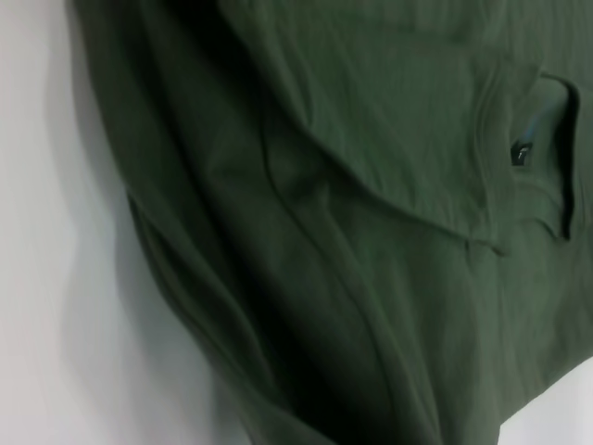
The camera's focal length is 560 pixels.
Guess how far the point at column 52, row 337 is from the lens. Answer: around 14.4cm
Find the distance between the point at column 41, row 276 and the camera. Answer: around 14.2cm
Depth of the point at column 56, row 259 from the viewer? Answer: around 14.5cm
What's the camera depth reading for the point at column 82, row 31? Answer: around 15.2cm
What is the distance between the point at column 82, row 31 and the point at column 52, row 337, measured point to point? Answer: around 8.1cm
